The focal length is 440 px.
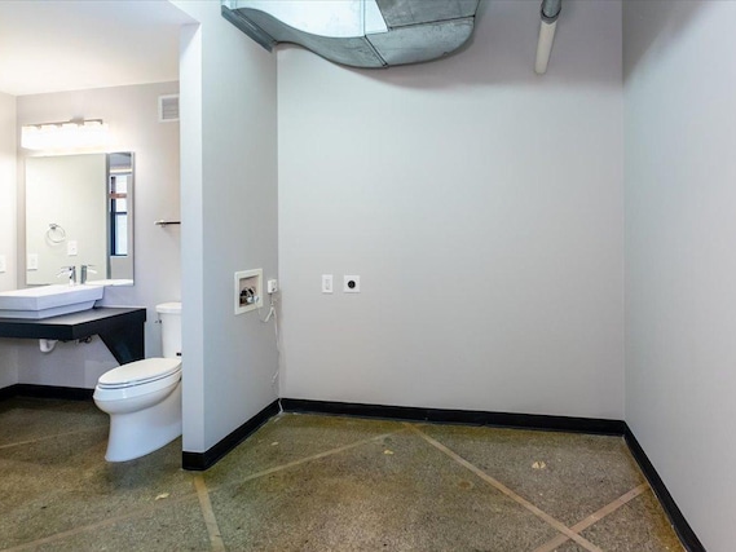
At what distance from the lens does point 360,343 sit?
3.06 metres

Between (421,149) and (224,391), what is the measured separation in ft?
6.37

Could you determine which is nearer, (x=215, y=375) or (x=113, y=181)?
(x=215, y=375)

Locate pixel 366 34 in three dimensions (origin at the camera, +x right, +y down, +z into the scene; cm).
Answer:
(0, -140, 253)

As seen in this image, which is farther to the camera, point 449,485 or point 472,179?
point 472,179

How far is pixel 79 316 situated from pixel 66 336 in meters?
0.38

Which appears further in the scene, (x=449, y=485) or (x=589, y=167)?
(x=589, y=167)

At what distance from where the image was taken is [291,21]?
259 cm

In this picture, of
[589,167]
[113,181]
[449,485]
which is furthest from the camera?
[113,181]

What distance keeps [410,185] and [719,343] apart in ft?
6.28

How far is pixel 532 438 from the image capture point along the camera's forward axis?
2672 mm

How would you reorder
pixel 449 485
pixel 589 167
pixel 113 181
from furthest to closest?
pixel 113 181 → pixel 589 167 → pixel 449 485

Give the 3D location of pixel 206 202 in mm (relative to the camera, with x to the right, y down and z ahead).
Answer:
(-858, -392, 2357)

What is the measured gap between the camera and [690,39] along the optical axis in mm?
1652

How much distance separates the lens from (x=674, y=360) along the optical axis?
6.03 ft

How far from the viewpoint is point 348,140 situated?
2990mm

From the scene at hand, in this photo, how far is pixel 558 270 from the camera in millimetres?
2717

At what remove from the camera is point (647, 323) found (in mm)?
2197

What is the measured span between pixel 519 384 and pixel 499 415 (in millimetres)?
243

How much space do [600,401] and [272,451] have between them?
2.04m

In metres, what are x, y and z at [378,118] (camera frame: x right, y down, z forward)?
(0.07, -1.06, 2.94)

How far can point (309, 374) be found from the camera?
315 cm

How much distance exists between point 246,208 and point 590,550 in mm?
2443
